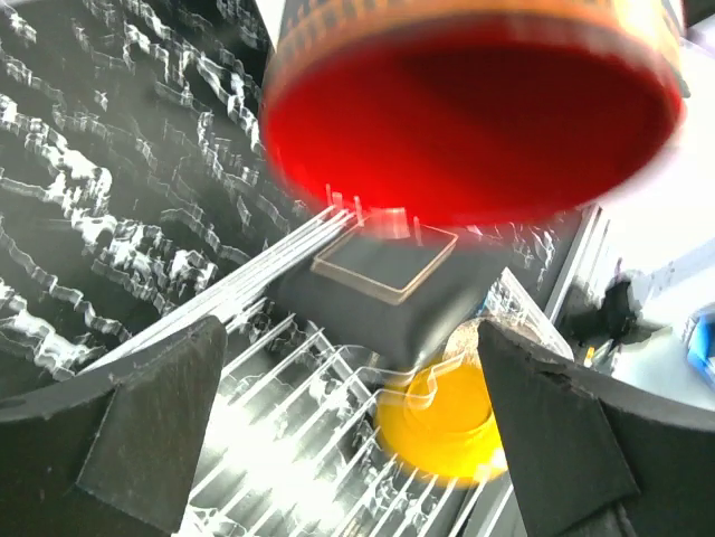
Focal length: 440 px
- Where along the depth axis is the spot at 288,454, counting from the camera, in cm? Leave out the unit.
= 42.4
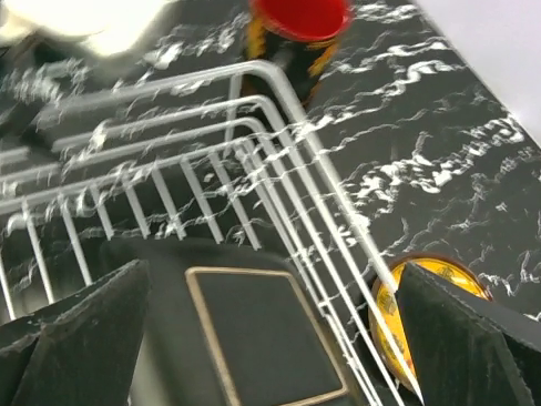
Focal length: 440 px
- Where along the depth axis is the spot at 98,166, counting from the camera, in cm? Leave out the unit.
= 44.4
